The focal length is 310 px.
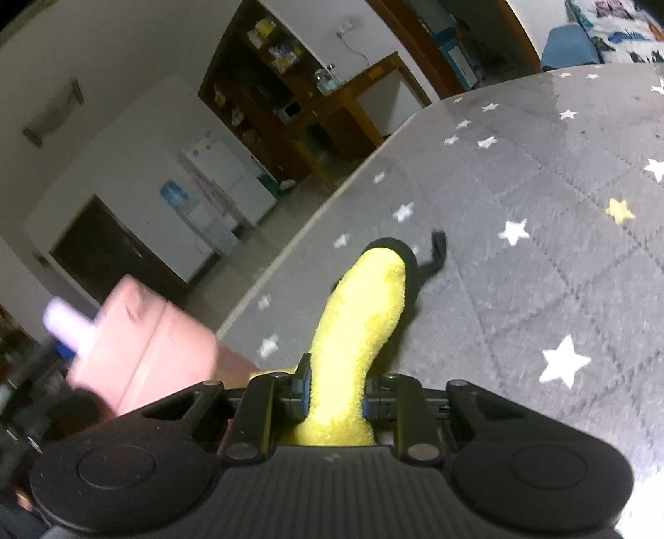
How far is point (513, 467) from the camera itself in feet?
0.150

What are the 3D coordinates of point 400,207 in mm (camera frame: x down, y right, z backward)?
(-78, 64, -289)

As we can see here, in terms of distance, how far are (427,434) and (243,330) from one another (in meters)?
0.293

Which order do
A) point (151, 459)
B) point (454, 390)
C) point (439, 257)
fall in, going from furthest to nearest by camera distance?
point (439, 257), point (454, 390), point (151, 459)

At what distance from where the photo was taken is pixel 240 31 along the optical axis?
2.213 m

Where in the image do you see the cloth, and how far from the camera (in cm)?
(361, 324), 11.6 cm

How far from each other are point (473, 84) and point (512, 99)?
2.999 metres

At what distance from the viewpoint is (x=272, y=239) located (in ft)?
9.673

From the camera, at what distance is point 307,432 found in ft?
0.299

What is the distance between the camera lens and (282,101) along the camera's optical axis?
3.656 meters

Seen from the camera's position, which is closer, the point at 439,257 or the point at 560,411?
the point at 560,411

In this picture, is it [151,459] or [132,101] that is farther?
[132,101]

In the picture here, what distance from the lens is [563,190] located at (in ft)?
0.519

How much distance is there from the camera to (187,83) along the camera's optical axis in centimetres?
327.1

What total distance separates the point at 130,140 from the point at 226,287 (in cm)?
257.0

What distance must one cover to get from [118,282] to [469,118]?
4.235 meters

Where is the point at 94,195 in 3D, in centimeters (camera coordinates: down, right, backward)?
(-120.8, -312.2, -297.9)

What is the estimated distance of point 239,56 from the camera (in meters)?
2.806
